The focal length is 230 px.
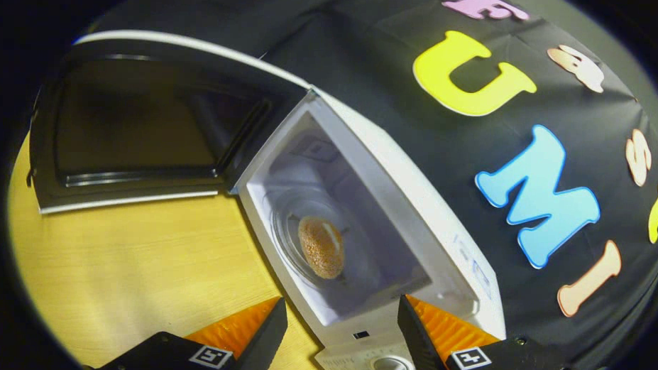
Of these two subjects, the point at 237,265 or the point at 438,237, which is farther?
the point at 237,265

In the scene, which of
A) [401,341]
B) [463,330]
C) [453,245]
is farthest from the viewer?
[453,245]

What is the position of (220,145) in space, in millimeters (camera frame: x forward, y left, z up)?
(290, 152, 66)

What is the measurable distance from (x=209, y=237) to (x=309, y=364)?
0.252 meters

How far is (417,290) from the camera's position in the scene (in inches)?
6.83

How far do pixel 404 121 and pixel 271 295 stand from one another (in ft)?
1.819

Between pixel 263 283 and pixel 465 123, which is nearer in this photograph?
pixel 263 283

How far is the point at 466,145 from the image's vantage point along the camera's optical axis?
0.499 metres

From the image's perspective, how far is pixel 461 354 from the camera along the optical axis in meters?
0.055

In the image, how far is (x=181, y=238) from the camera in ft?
0.847

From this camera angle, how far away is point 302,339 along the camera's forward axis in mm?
251

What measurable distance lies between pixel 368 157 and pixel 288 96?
5.02 inches

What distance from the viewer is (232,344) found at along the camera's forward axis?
7.5cm

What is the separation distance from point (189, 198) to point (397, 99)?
57.0cm

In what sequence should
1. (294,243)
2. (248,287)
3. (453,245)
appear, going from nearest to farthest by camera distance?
1. (453,245)
2. (248,287)
3. (294,243)

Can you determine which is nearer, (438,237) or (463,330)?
(463,330)

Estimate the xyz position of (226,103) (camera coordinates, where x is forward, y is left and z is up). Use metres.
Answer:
(0.217, 0.112, 0.103)

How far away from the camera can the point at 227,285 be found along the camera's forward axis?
25.4 cm

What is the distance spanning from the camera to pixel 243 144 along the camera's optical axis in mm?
310

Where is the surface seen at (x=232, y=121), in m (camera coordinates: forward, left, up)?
(0.257, 0.120, 0.091)

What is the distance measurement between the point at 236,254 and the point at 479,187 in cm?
55.5

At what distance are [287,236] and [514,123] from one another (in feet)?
2.048

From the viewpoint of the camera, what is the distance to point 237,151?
0.315 meters
